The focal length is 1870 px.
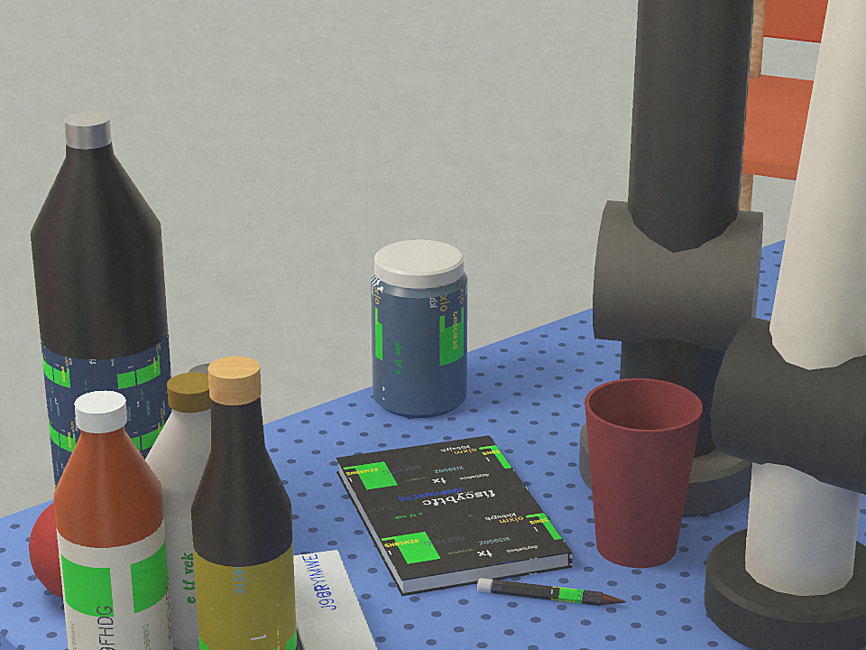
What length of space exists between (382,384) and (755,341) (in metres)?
0.41

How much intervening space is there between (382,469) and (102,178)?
32.7cm

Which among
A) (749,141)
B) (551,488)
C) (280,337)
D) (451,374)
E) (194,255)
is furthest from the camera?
(194,255)

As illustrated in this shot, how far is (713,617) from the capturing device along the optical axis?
1.24 meters

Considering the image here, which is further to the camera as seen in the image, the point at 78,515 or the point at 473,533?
the point at 473,533

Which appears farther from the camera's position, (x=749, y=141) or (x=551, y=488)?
(x=749, y=141)

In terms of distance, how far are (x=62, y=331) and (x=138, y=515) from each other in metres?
0.20

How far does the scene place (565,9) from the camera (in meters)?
5.31

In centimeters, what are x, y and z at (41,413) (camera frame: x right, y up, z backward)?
(-63.6, -14.3, -304.3)

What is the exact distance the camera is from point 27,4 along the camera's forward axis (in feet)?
17.59

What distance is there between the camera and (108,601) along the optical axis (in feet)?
3.70

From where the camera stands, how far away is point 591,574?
1.31 meters

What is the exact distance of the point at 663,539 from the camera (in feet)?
4.29

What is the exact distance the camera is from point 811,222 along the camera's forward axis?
3.779 feet

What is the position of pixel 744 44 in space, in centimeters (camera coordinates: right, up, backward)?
(21.4, 19.2, -128.3)

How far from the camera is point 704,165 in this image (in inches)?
51.07

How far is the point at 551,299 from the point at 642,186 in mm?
2136
